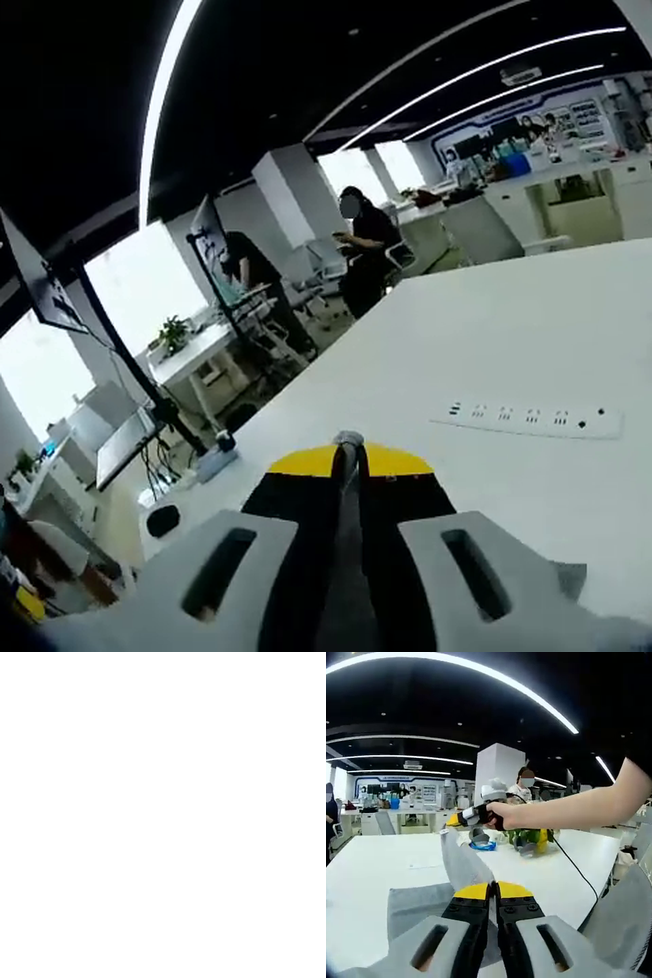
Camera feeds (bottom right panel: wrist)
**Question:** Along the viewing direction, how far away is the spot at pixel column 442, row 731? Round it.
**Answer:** About 3.2 m.

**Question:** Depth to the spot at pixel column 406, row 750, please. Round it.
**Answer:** About 4.0 m.

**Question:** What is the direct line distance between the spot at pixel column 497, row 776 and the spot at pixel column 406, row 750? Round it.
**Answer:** About 3.4 m.

